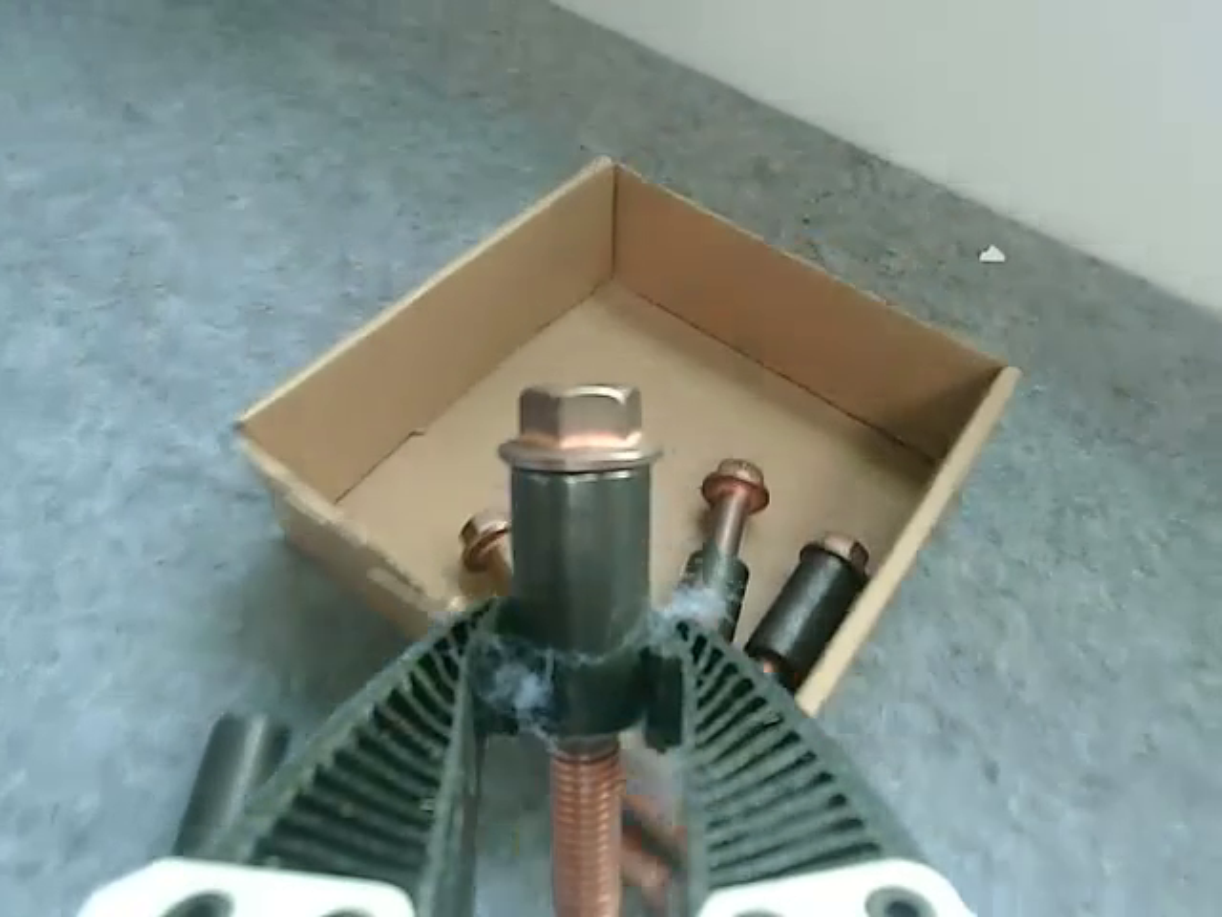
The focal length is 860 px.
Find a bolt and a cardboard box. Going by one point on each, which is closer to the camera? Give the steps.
Bolt: at (736, 495), depth ≈ 25.4 cm
Cardboard box: at (760, 362), depth ≈ 30.4 cm
Comparison: 25.4 < 30.4
Answer: bolt
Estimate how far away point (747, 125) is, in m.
0.40
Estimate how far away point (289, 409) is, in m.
0.22
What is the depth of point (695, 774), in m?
0.09
